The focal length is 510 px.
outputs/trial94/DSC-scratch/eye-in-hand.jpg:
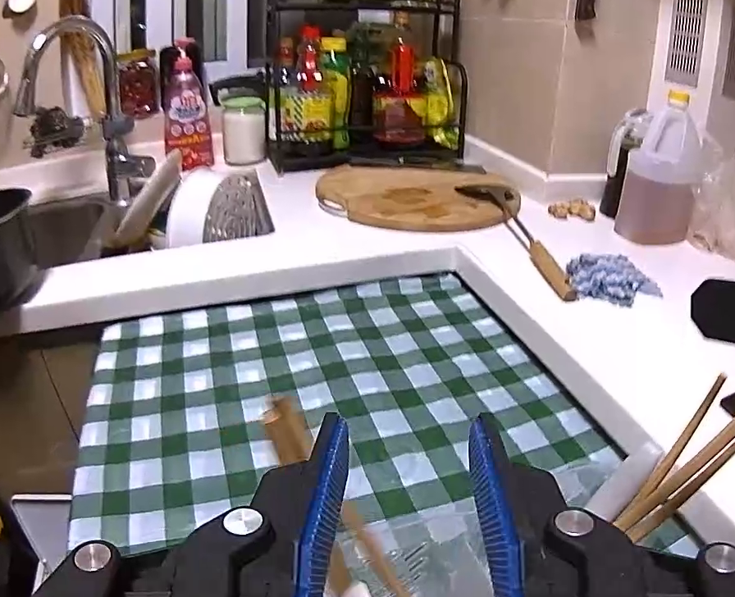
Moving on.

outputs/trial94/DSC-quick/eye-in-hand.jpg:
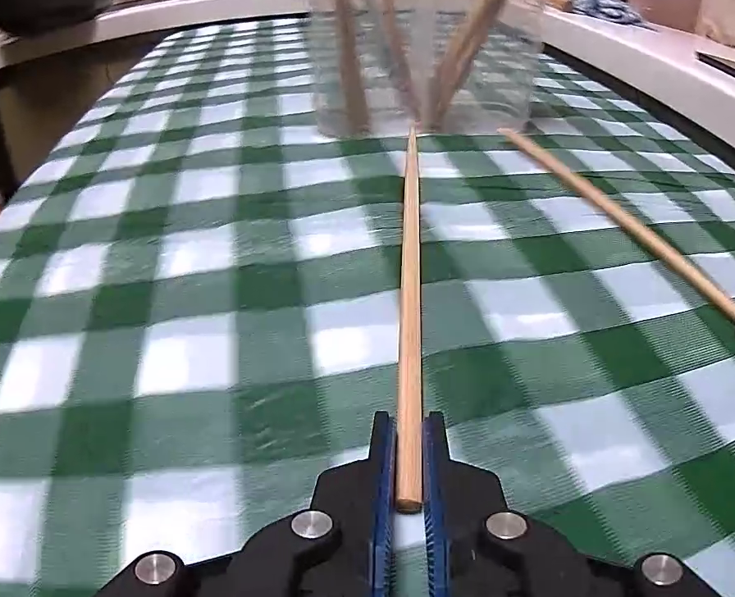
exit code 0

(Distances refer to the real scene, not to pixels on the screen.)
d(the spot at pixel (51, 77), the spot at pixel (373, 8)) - 68 cm
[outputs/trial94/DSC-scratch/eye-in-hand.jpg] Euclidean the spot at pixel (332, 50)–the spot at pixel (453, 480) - 88 cm
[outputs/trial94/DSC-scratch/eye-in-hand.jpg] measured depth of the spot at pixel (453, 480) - 40 cm
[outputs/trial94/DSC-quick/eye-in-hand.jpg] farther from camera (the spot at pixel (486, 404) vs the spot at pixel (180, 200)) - the spot at pixel (180, 200)
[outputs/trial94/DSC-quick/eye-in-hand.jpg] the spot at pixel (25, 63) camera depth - 61 cm
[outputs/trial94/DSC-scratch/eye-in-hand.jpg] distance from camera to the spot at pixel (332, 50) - 96 cm
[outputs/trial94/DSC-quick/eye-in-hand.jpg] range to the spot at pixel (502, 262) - 20 cm
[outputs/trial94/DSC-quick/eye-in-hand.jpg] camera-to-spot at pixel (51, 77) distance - 64 cm
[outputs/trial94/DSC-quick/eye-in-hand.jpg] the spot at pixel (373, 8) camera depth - 25 cm
